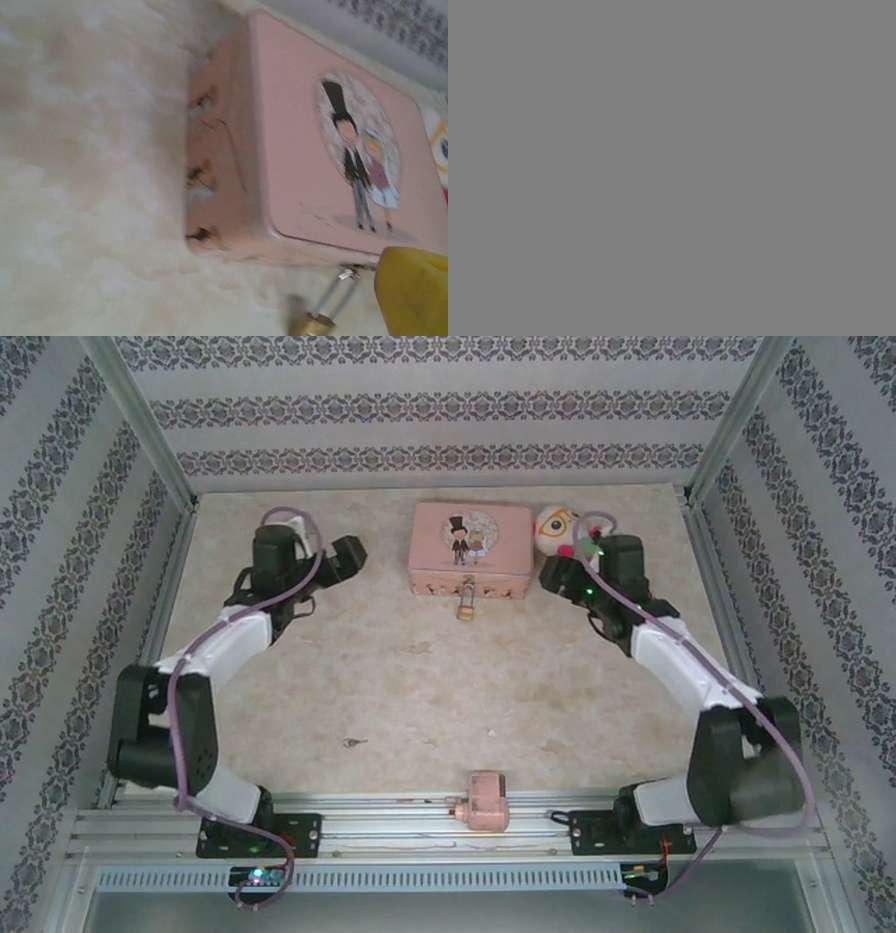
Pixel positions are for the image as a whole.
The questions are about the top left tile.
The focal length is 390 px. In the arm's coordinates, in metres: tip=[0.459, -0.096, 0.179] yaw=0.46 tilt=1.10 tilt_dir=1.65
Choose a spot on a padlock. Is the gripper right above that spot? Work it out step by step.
Padlock: pixel (313, 330)
Where the gripper would land: (3, 305)
Gap right in the picture ≈ 0.225 m
Gap up in the picture ≈ -0.008 m
Picture right, in the arm's axes = (cos(yaw), sin(yaw)) = (cos(0.46), sin(0.46)) = (0.896, 0.444)
Picture up, in the arm's axes = (-sin(yaw), cos(yaw)) = (-0.444, 0.896)
Move = gap right × picture right + gap up × picture up = 0.225 × (0.896, 0.444) + (-0.008) × (-0.444, 0.896) = (0.205, 0.093) m
Target = tip + move = (0.459, -0.096) + (0.205, 0.093) = (0.664, -0.003) m
Distance to move = √(0.205² + 0.093²) = 0.225 m
Lined up (within 0.02 m)? 0.225 ≥ 0.02, so no
